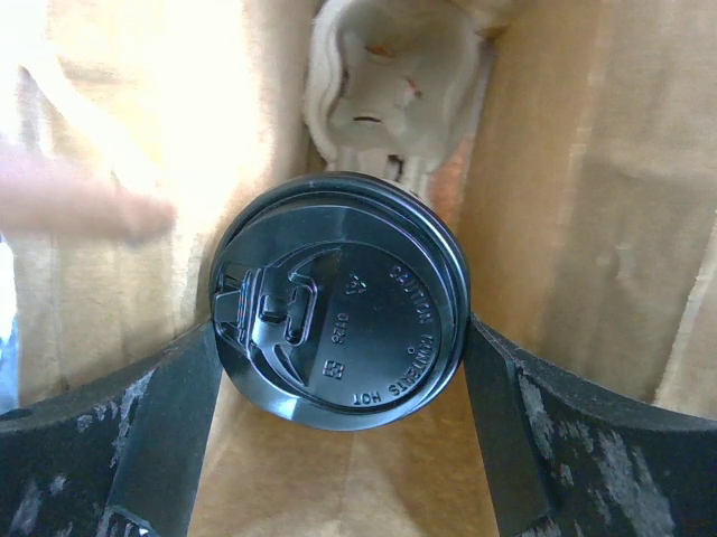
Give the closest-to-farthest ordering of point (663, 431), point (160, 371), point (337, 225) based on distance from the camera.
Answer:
1. point (663, 431)
2. point (160, 371)
3. point (337, 225)

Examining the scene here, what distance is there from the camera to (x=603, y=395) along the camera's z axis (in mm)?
82

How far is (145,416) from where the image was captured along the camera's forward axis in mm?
84

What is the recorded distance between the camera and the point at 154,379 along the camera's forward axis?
0.306 ft

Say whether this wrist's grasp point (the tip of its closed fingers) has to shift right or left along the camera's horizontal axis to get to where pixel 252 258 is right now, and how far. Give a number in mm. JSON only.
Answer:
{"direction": "left", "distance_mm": 25}

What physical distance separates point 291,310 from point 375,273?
2.8 centimetres

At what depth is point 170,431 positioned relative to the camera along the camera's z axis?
95 mm

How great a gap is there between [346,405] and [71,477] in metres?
0.09

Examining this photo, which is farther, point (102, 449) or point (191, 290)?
point (191, 290)

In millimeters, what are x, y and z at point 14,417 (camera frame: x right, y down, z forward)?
(-56, 24, 71)

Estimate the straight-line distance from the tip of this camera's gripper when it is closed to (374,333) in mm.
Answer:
20

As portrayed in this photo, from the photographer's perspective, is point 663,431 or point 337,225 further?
point 337,225

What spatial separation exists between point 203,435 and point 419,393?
0.06 metres

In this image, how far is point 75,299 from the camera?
0.309 feet

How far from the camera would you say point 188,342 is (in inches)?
4.62

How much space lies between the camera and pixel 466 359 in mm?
129

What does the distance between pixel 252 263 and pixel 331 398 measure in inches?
1.92

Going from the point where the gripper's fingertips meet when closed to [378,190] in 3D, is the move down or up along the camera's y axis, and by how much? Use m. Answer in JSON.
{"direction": "up", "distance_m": 0.042}

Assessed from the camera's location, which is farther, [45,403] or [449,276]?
[449,276]

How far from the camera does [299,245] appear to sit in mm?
125

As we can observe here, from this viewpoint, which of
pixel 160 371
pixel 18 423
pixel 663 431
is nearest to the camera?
pixel 663 431

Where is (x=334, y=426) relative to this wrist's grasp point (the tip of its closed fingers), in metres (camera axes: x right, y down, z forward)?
(-0.003, 0.030, -0.009)

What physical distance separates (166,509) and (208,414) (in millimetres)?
31

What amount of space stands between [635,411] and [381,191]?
8.1 cm

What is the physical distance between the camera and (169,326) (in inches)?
4.85

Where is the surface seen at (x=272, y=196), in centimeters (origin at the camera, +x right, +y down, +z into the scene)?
(-2.6, -2.2, 12.9)

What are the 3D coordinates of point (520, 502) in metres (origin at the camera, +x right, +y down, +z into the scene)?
(0.031, 0.046, 0.086)
